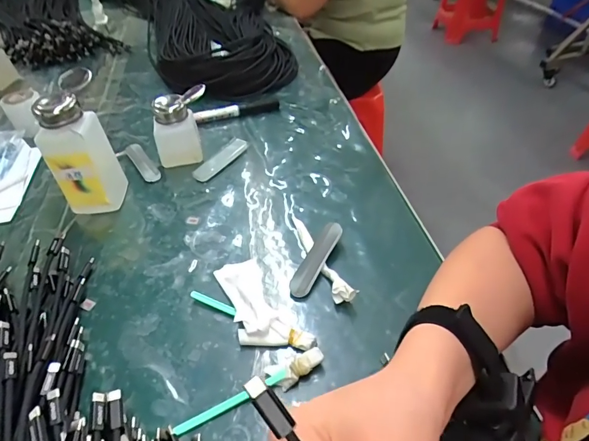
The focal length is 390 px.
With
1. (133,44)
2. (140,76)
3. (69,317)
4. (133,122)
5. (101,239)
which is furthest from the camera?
(133,44)

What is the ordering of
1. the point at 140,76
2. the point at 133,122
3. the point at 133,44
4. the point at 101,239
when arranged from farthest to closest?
the point at 133,44 > the point at 140,76 > the point at 133,122 > the point at 101,239

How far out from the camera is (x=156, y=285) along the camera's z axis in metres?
0.369

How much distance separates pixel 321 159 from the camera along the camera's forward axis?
0.506 meters

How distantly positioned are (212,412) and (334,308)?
0.129 meters

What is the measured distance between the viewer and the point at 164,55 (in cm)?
69.2

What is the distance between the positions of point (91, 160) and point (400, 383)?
358mm

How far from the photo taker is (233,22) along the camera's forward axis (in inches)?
31.77

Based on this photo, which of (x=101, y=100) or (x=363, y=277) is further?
(x=101, y=100)

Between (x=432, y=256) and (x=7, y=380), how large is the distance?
0.361m

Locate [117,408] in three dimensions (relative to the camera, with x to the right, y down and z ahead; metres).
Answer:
(-0.117, 0.124, 0.257)

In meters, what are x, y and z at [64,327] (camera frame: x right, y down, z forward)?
(-0.194, 0.090, 0.328)

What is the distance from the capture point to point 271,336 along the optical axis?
1.050ft

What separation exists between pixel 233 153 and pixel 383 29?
1050 millimetres

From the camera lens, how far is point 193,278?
373 millimetres

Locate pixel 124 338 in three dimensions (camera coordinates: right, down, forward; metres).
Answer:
(-0.145, 0.101, 0.331)

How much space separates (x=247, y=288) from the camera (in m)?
0.338

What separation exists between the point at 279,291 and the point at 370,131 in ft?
4.036

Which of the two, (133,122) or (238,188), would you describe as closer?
(238,188)

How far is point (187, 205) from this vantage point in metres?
0.449

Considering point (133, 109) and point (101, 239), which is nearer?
point (101, 239)

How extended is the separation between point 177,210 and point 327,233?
17.5cm

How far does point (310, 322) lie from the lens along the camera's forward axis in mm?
332
